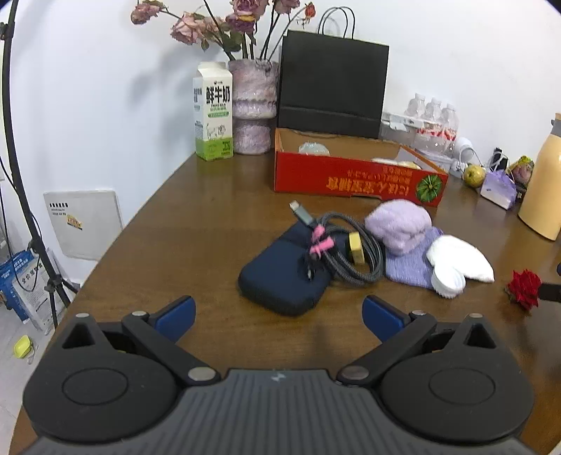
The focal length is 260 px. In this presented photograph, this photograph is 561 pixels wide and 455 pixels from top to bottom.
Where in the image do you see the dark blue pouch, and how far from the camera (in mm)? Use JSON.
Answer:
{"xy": [280, 277], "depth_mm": 219}

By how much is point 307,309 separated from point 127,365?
0.563 ft

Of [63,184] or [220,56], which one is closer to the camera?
[220,56]

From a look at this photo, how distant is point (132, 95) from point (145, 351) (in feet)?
2.70

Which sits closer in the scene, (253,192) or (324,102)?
(253,192)

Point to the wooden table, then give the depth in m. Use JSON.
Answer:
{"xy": [196, 224], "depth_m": 0.336}

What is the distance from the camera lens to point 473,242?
343mm

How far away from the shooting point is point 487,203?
0.51m

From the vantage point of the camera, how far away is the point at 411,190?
0.43 m

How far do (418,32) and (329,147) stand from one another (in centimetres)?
48.8

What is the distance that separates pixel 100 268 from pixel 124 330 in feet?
0.72

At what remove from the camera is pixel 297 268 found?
0.748 feet

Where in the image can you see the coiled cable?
(347, 251)

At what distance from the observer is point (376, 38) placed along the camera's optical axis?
549mm

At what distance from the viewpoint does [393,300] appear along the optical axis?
237mm

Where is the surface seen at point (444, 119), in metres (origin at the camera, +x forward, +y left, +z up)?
(0.642, -0.517, 0.355)

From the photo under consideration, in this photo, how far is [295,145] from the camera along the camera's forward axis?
60.7 centimetres

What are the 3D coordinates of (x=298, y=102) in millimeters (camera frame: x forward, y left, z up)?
(564, -46, 310)

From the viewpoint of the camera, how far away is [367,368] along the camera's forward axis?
0.204 feet

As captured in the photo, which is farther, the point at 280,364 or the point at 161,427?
the point at 280,364
